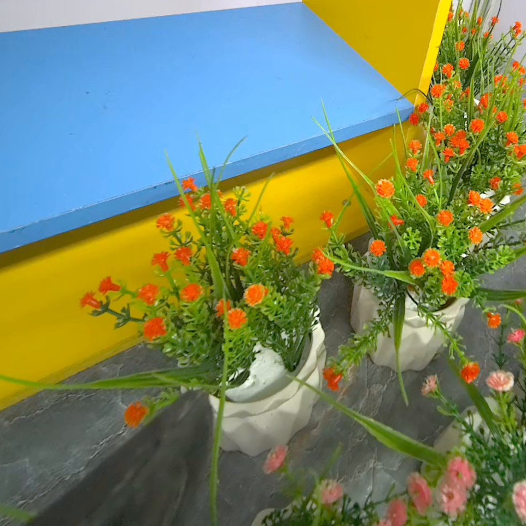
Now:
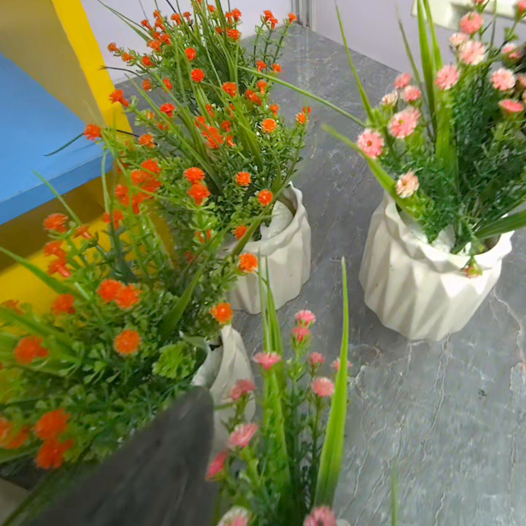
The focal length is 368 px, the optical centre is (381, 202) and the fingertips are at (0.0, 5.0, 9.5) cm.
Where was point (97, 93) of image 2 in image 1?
[426, 64]
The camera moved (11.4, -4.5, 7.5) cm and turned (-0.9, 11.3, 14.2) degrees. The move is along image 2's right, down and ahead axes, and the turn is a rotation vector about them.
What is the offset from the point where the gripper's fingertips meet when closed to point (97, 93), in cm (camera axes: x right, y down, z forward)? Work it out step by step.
In image 1: (426, 64)
Lens distortion: small
With the camera's turn undone = (426, 64) rotated by (0.9, -11.3, -14.2) degrees = (318, 59)
Shift in x = 318 - 97 = 221 px
Pixels from centre = 318 - 381 = -63 px
Depth = (focal length × move right - pixels from centre × move ahead) / shift = (368 × 11.4 - (-63) × 7.5) / 221 = (4195.2 - (-472.5)) / 221 = 4667.7 / 221 = 21.1 cm
Right of the camera ≈ -16.4 cm
Down from the camera ≈ -5.9 cm
From the fingertips = (right, down, depth) - fingertips = (-16.4, -5.9, 21.1) - (0.0, 5.0, 9.5) = (-16.4, -10.9, 11.6) cm
If I closed now, would that point be between the fingertips? no
